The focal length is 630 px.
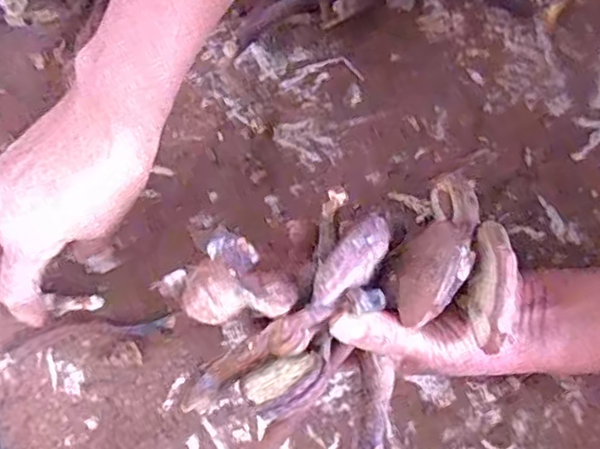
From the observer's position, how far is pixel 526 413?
378 millimetres

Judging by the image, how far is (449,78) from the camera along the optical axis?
437 millimetres

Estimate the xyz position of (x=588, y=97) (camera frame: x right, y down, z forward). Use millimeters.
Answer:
(205, -91, 427)

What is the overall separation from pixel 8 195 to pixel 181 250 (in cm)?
12.0

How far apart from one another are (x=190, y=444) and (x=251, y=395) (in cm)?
11.6

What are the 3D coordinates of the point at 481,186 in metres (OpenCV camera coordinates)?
(0.122, -0.025, 0.413)

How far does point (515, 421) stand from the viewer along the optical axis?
37.7 centimetres

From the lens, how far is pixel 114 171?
1.045 feet

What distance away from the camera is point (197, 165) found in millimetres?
431

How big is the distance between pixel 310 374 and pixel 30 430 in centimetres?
20.6

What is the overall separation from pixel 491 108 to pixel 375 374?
0.218 metres

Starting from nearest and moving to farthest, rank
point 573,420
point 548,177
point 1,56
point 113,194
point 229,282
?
point 229,282 → point 113,194 → point 573,420 → point 548,177 → point 1,56

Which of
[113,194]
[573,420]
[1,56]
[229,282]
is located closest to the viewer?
[229,282]

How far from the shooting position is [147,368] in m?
0.400

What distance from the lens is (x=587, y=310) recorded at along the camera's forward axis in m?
0.309

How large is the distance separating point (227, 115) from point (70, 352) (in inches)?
7.17

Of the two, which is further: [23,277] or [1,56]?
[1,56]

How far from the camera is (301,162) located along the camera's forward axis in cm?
42.8

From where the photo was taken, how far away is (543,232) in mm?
403

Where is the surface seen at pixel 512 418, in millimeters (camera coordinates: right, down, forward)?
(130, 119, 378)

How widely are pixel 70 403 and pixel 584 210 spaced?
34.8 cm

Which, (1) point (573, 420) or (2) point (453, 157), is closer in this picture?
(1) point (573, 420)

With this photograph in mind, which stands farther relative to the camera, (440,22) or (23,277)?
(440,22)
